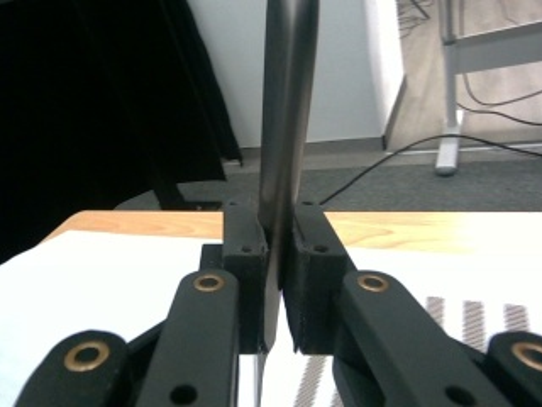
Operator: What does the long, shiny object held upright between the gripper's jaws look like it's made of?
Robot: It looks like it's made of metal, probably steel.
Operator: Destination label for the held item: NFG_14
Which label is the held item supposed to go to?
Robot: NFG_14
Operator: Quick one: depth of the knife at pixel (287, 109)?
Robot: 7.5 centimetres.
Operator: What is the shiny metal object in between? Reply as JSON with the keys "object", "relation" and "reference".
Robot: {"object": "shiny metal object", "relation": "between", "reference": "black gripper jaws"}
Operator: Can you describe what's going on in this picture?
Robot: A black gripper is holding a long, shiny metal object upright above a table with a wooden edge and a white covering. Grey striped patches show on the white surface at the right. Behind the table there's a dark hanging cloth, a pale panel, a grey floor and some black cables near a metal leg.
